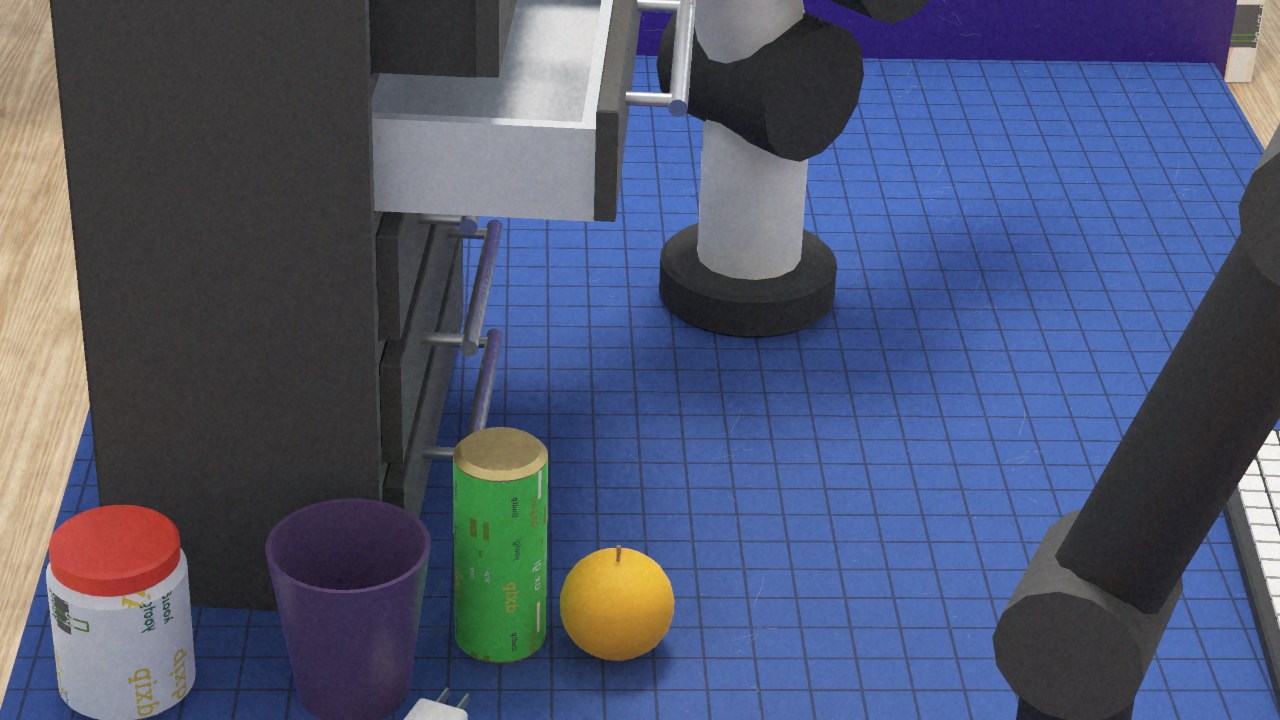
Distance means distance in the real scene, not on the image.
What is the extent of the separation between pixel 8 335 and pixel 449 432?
5.071 ft

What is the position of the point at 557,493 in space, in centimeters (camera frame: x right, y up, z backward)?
(-5.3, -8.6, -157.6)

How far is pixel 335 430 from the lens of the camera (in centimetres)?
139.2

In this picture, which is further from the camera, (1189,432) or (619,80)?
(619,80)

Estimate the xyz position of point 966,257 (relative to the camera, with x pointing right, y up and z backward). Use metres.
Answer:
(0.248, 0.078, -1.869)

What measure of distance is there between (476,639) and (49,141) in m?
2.271

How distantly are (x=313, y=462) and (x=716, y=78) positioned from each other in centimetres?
44.2

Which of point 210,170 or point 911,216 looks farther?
point 911,216

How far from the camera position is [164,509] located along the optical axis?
1.426 m

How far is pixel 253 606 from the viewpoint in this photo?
57.41 inches

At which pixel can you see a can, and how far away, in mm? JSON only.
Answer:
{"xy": [500, 544], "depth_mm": 1374}

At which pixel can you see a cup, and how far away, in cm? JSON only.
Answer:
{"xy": [355, 627], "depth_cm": 132.4}

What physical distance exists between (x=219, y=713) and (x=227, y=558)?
105mm

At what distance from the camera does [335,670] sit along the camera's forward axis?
134.4 cm

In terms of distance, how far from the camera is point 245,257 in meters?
1.338

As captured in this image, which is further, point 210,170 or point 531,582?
point 531,582

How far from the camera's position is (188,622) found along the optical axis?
4.483 feet

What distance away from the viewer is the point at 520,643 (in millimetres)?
1413

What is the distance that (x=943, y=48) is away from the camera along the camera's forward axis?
2.184 metres
